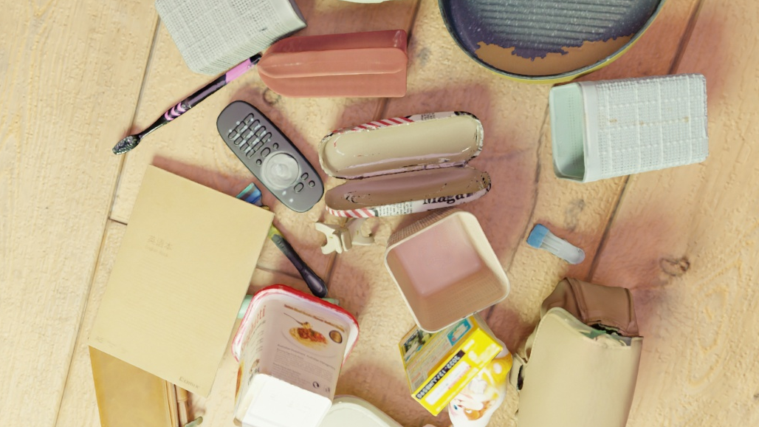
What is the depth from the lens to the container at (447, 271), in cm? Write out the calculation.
Edge pixels: (420, 220), (469, 315)
Real size across the view ≈ 10.4 cm
Size in pixels = √((469 - 420)² + (315 - 220)²) = 107 px
Focal length ≈ 680 px
Distance = focal length × real size / size in pixels = 680 × 10.4 / 107 = 66.1 cm
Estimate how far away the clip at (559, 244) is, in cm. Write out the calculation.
Edge pixels: (530, 231), (580, 263)
Real size across the view ≈ 6.0 cm
Size in pixels = √((580 - 530)² + (263 - 231)²) = 59 px
Distance = focal length × real size / size in pixels = 680 × 6.0 / 59 = 69.2 cm
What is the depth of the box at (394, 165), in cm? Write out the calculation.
Edge pixels: (319, 162), (484, 137)
Real size across the view ≈ 16.2 cm
Size in pixels = √((484 - 319)² + (162 - 137)²) = 167 px
Distance = focal length × real size / size in pixels = 680 × 16.2 / 167 = 66.0 cm
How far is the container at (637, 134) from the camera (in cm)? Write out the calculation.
Edge pixels: (551, 134), (707, 122)
Real size across the view ≈ 14.5 cm
Size in pixels = √((707 - 551)² + (134 - 122)²) = 156 px
Distance = focal length × real size / size in pixels = 680 × 14.5 / 156 = 63.2 cm
